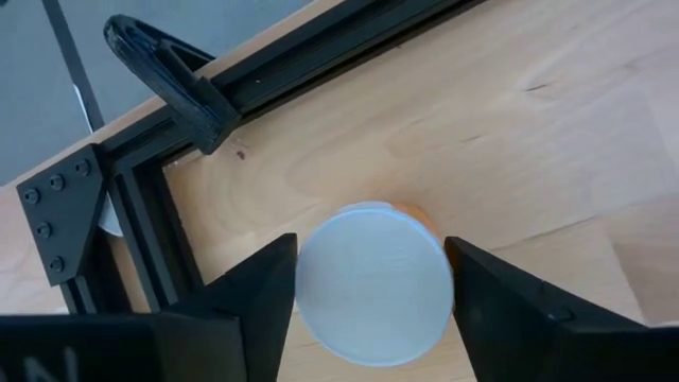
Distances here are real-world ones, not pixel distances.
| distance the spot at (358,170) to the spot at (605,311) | 11 cm. |
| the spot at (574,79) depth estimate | 14 cm. |
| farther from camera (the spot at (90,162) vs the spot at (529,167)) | The spot at (90,162). |
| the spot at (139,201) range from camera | 18 cm. |
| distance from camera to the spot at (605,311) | 6 cm. |
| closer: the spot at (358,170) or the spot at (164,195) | The spot at (358,170). |
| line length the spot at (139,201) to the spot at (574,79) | 21 cm. |
